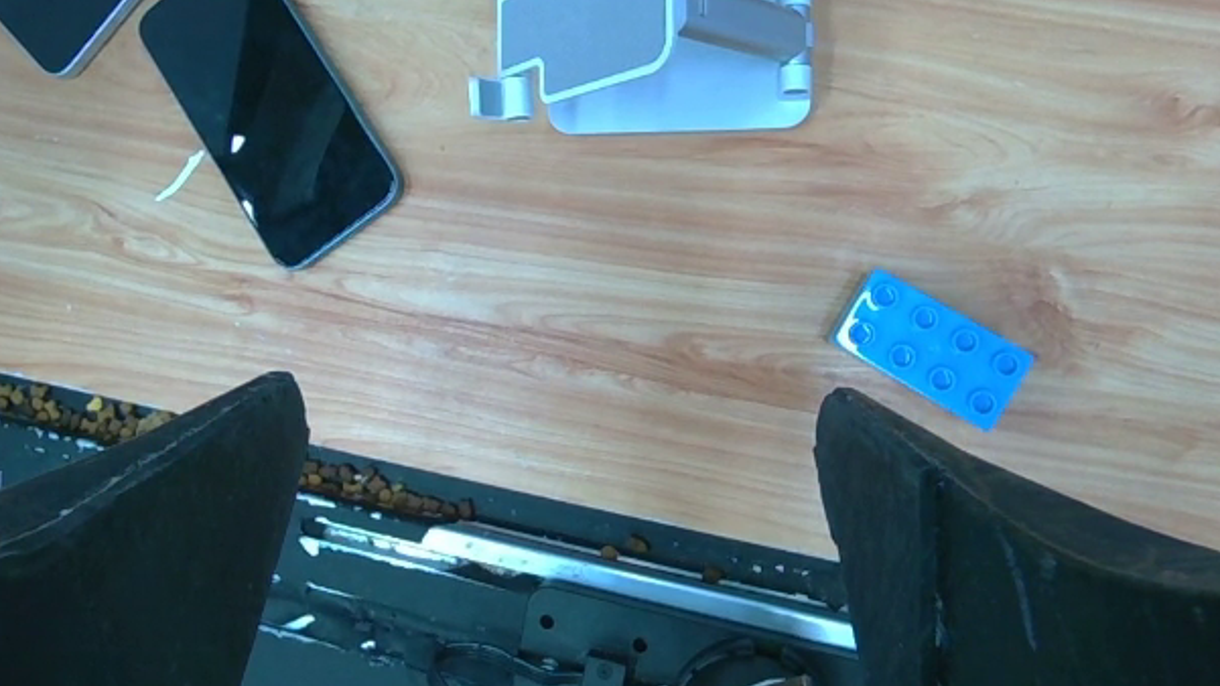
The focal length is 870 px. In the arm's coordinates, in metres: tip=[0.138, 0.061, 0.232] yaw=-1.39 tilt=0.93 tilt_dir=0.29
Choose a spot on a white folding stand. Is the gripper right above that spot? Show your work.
White folding stand: at (666, 51)
Going straight down, the gripper lands at: (660, 355)
Offset right in the image ~ 0.012 m
Offset up in the image ~ 0.098 m
Image right, in the arm's axes = (cos(yaw), sin(yaw)) = (cos(-1.39), sin(-1.39)) = (0.180, -0.984)
Image up, in the arm's axes = (-sin(yaw), cos(yaw)) = (0.984, 0.180)
Move = offset right * image right + offset up * image up = 0.012 * (0.180, -0.984) + 0.098 * (0.984, 0.180) = (0.099, 0.006) m
New position = tip + move = (0.138, 0.061) + (0.099, 0.006) = (0.237, 0.067) m
Distance to move = sqrt(0.099**2 + 0.006**2) = 0.099 m
Lined up (within 0.02 m)? 0.099 >= 0.02, so no
